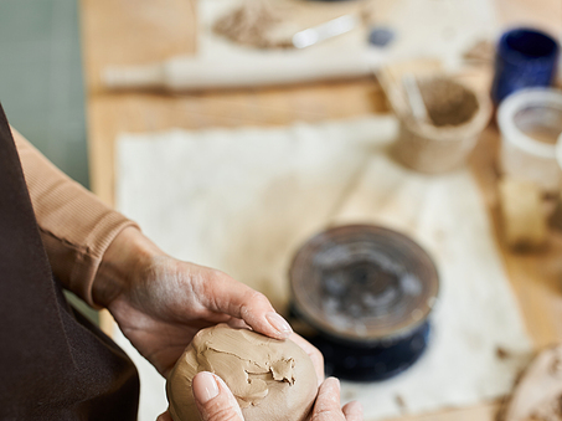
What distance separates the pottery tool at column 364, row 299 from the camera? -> 107.7 cm
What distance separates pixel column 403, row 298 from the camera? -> 107.2 cm
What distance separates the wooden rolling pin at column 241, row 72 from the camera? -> 133.0 cm
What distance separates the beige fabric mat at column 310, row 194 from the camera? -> 125.5 cm
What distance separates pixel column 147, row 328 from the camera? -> 90.7 cm
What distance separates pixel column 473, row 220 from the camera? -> 122.4 cm
